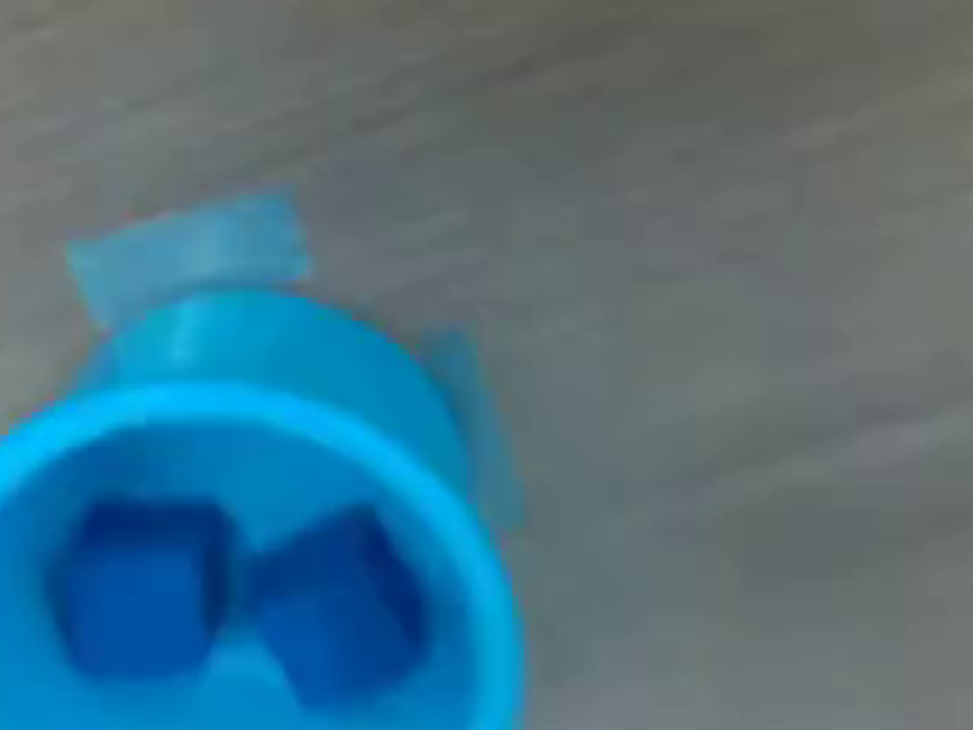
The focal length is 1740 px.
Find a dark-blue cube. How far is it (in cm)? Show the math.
Location: (336, 599)
Edge pixels: (294, 539), (388, 686)
Apparent size = sqrt((388 - 294)**2 + (686 - 539)**2) = 174 px
Physical size ~ 3.3 cm
Distance = focal length * physical size / apparent size = 1740 * 3.3 / 174 = 33.0 cm
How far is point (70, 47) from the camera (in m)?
0.31
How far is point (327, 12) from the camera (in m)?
0.30
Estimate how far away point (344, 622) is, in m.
0.32
